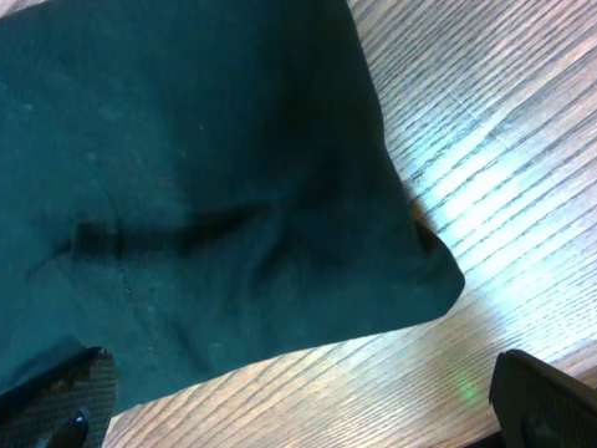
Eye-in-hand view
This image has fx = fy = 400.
Operator: Range to pixel (443, 25), in inches? Reply in plain English.
Robot: It's 5.8 in away.
Operator: the depth at pixel (590, 352), in inches? Reply in plain English.
Robot: It's about 9.2 in away.
Operator: Depth-wise, which is further back, pixel (564, 47) or pixel (515, 218)? Reply in plain English.
Robot: pixel (515, 218)
Operator: From the camera's point of view, which is nearer: pixel (182, 371) or pixel (475, 116)? Reply in plain English.
Robot: Pixel (475, 116) is the nearer one.
